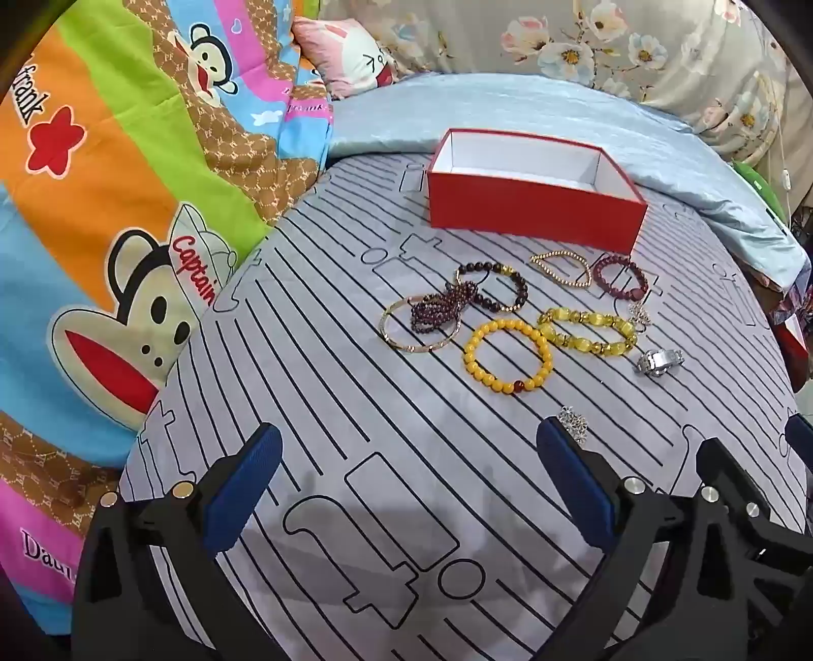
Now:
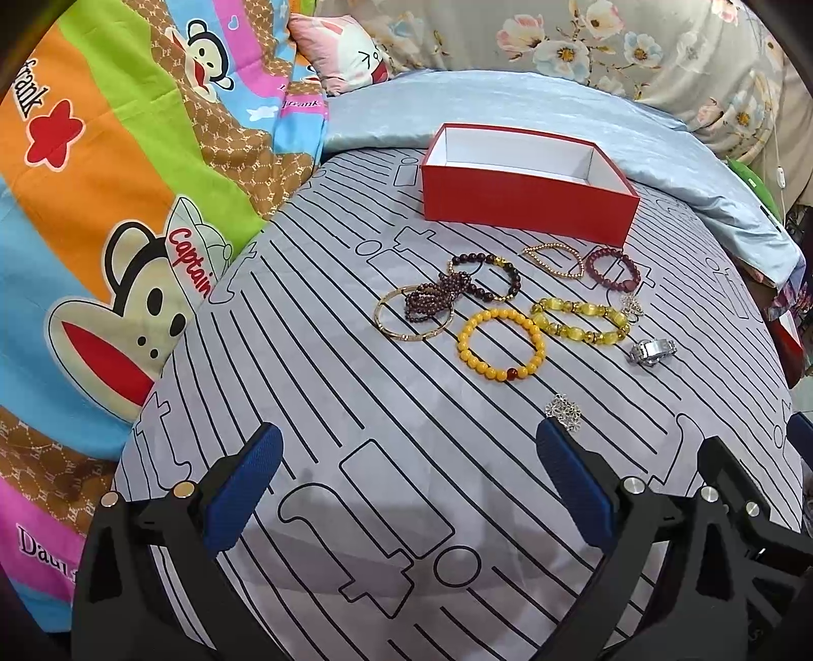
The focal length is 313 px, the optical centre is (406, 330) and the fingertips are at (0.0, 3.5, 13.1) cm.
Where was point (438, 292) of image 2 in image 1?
[444, 302]
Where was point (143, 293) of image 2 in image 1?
[146, 301]
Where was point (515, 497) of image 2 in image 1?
[520, 510]
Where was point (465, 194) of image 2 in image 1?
[471, 201]
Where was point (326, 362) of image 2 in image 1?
[332, 373]
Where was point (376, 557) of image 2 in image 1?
[381, 569]
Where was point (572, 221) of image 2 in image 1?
[580, 228]
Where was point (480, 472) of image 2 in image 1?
[486, 486]
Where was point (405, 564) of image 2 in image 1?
[409, 577]
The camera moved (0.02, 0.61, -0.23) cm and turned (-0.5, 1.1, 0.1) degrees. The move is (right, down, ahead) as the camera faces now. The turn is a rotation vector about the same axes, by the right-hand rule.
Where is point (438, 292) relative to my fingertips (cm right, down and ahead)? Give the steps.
Same point in image 1: (444, 302)
Lens distortion: small
Corrected for the turn = (444, 302) rotated by (0.5, -1.1, -0.1) degrees = (438, 299)
Shift in y = 299 - 292 = 7 px, too small to triangulate
Estimated depth ≈ 24.7 cm
Right of the camera = (x - centre x) · depth / focal length = (438 - 406) · 24.7 / 313 = 2.5 cm
Down from the camera = (y - centre y) · depth / focal length = (292 - 330) · 24.7 / 313 = -3.0 cm
Offset = (right, down, depth) - fingertips = (2.5, -3.0, 24.7) - (0.0, 3.5, 13.1) = (2.5, -6.5, 11.6) cm
If I closed now, would that point be between the fingertips? no
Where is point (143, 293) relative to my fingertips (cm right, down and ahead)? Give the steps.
Same point in image 1: (146, 301)
Lens distortion: too large to triangulate
Estimated depth ≈ 20.9 cm
Right of the camera ≈ -24.1 cm
Down from the camera ≈ -3.4 cm
Offset = (right, down, depth) - fingertips = (-24.1, -3.4, 20.9) - (0.0, 3.5, 13.1) = (-24.1, -6.9, 7.8) cm
If I closed now, would that point be between the fingertips? no
